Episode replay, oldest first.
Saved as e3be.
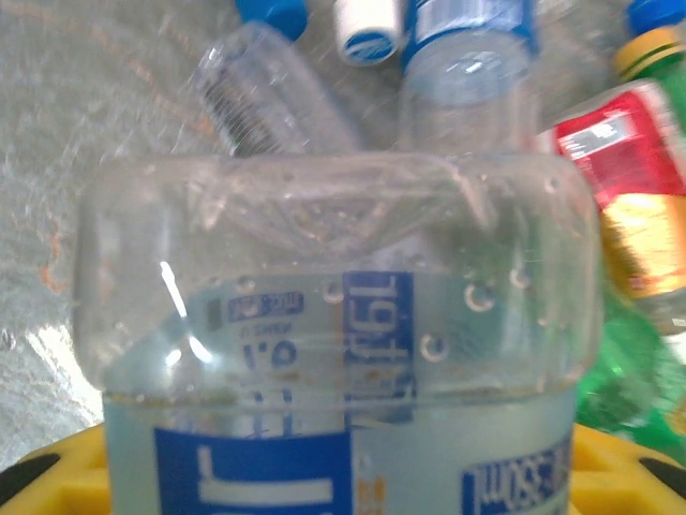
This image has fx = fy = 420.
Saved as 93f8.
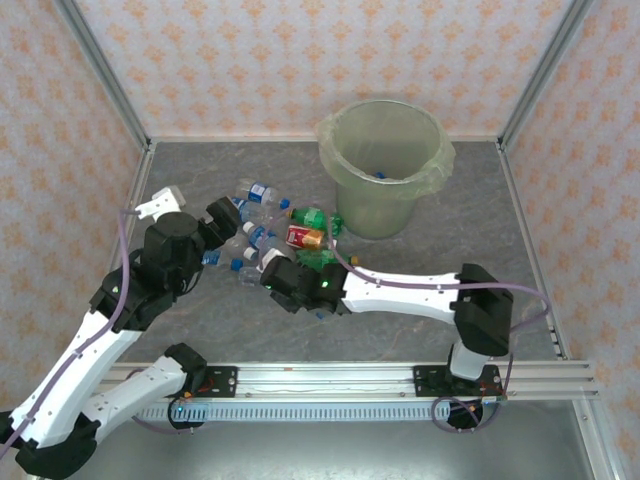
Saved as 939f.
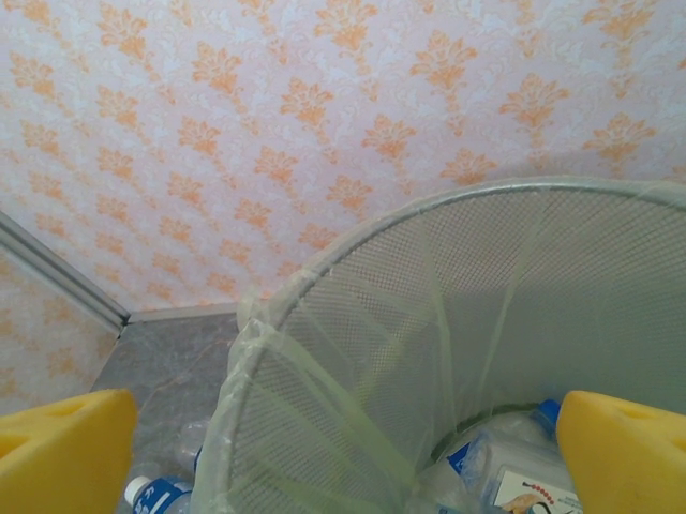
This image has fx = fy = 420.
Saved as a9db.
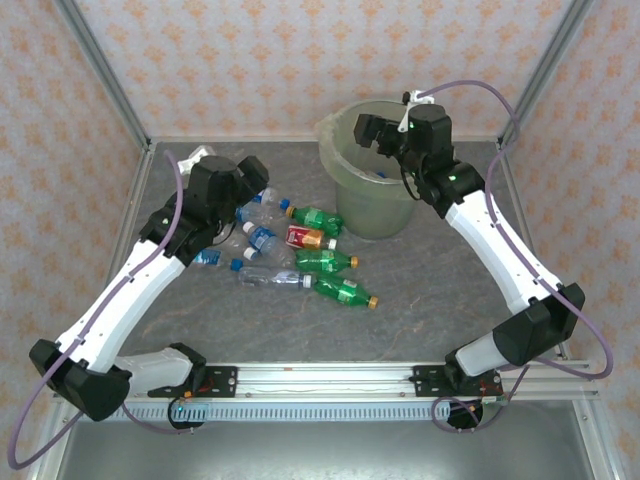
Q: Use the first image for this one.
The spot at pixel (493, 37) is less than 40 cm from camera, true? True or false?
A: True.
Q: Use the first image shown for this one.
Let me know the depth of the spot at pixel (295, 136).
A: 16.7 cm.
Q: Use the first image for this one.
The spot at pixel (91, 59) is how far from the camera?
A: 20.7 cm.
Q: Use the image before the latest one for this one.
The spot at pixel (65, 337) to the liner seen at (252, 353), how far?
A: 70.2 cm.
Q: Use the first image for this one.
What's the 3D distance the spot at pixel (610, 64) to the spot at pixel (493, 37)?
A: 13.7 cm.
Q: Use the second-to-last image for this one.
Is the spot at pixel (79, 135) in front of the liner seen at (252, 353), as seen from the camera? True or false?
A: False.
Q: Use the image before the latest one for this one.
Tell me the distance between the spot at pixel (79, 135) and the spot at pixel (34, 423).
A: 55.3 cm.
